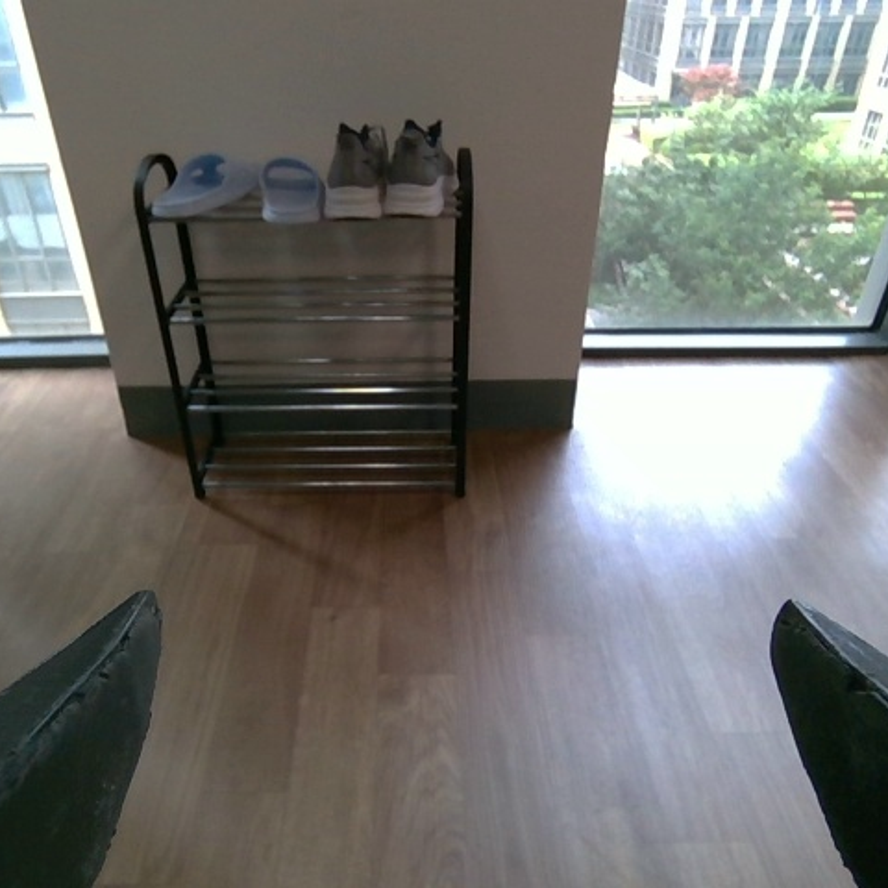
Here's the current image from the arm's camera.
Estimate the actual length of the pale blue slide at 202,184.
A. 180 mm B. 870 mm C. 396 mm
A. 180 mm
What's the camera's distance to the pale blue slide at 202,184?
A. 693 mm B. 1907 mm C. 418 mm D. 1150 mm
D. 1150 mm
